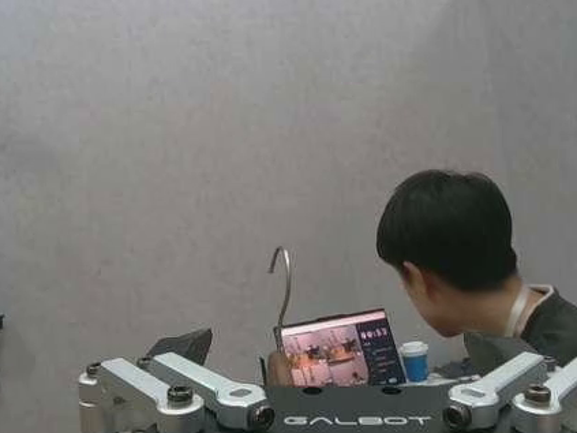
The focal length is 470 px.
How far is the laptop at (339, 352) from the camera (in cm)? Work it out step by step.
Real span ≈ 29.2 cm
Opposite edges: (288, 361), (394, 344)
Span in pixels = √((394 - 288)² + (361 - 344)²) = 107 px
Depth = focal length · real span / span in pixels = 470 · 29.2 / 107 = 128.3 cm
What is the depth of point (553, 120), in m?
1.388
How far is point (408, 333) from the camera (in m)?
1.454
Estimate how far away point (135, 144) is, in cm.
134.4
